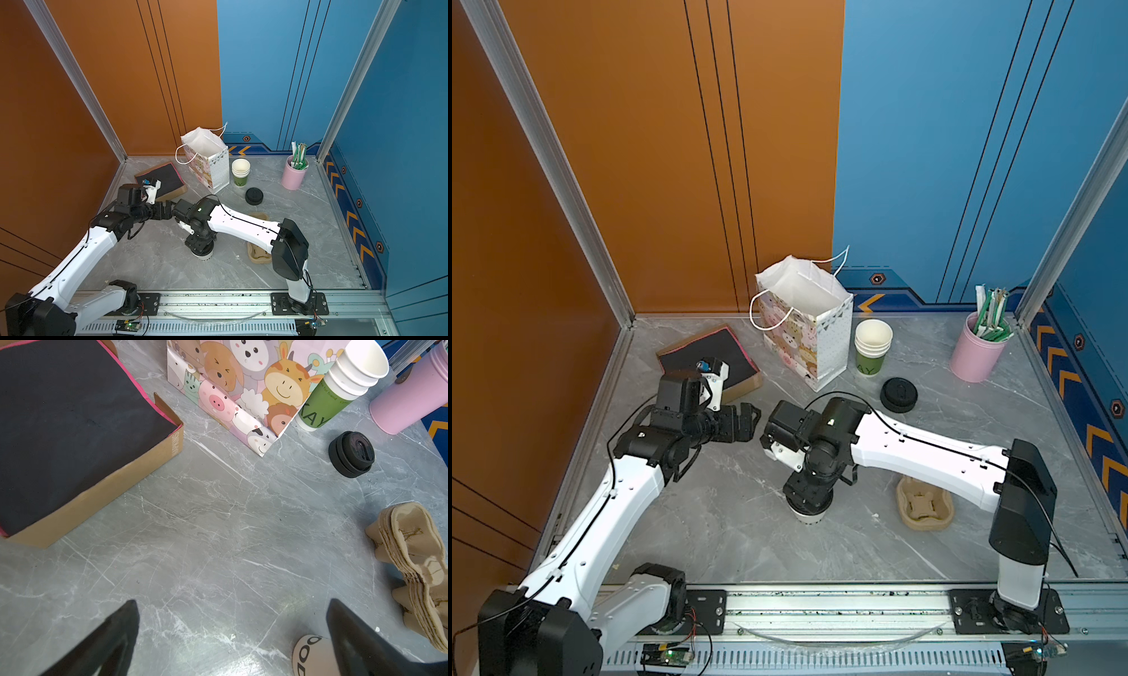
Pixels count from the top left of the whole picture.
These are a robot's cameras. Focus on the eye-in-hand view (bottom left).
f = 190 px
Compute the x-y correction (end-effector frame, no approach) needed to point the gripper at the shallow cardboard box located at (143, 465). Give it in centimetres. 11.5 to the left and 1.4 up
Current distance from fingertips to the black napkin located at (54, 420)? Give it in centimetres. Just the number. 27.8
